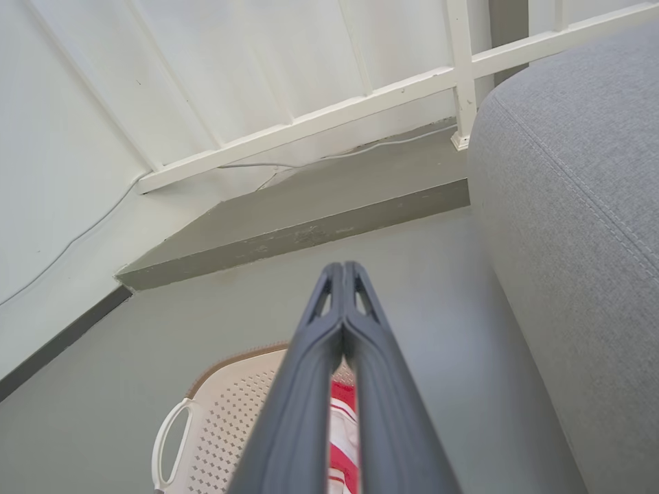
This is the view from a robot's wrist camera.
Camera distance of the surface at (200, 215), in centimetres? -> 105.9 cm.
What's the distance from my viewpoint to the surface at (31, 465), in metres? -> 0.657 m.
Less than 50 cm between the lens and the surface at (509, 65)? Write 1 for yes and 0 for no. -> 0
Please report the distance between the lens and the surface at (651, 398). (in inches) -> 7.1 in.
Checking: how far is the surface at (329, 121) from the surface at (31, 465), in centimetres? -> 97.2 cm.
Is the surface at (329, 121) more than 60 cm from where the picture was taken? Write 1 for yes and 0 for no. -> 1
